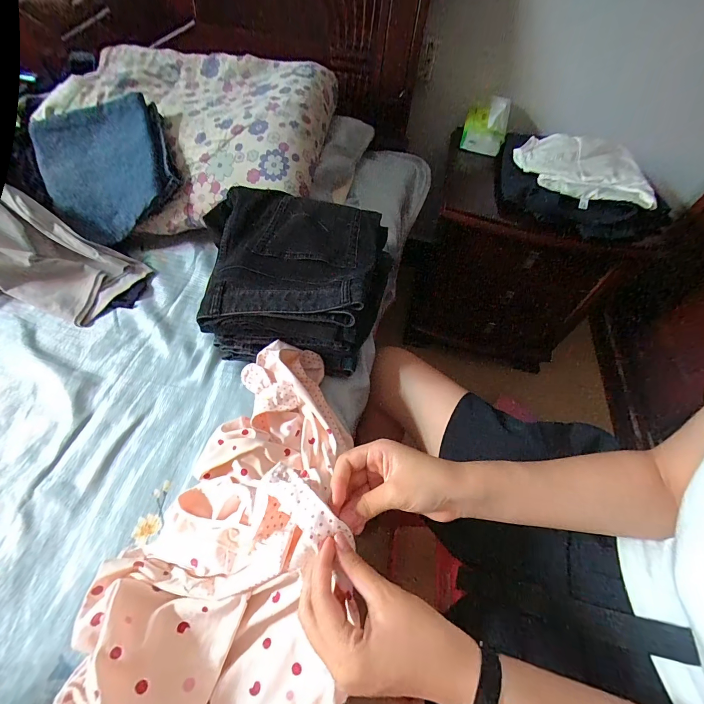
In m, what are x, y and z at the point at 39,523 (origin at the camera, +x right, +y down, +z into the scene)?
(-0.368, 0.202, 0.399)

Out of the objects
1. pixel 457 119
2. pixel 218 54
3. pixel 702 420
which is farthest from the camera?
pixel 457 119

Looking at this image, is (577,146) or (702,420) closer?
(702,420)

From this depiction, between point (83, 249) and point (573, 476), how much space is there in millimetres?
775

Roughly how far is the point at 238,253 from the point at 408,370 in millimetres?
327

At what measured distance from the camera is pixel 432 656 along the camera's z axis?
0.211 metres

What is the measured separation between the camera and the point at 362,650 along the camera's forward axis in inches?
8.10

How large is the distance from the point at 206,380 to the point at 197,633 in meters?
0.301

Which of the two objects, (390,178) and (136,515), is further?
(390,178)

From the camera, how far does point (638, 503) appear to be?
0.286 m

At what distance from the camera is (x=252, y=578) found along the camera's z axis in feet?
1.066

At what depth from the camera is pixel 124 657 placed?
287mm

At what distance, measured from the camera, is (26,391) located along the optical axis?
0.488 m

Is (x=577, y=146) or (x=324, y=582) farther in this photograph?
(x=577, y=146)

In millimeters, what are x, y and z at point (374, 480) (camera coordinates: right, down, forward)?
(20, 118, 311)

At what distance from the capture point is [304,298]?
1.531 feet

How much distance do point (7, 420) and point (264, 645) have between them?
0.456m

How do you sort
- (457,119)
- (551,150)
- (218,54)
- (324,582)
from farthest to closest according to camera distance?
(457,119) > (551,150) > (218,54) > (324,582)

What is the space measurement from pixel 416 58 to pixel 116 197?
57.6 centimetres

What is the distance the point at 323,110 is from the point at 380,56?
140 mm

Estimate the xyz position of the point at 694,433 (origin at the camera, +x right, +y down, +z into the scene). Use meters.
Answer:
(0.279, 0.066, 0.276)

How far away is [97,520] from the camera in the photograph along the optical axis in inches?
15.95

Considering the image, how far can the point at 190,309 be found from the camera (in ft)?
1.942
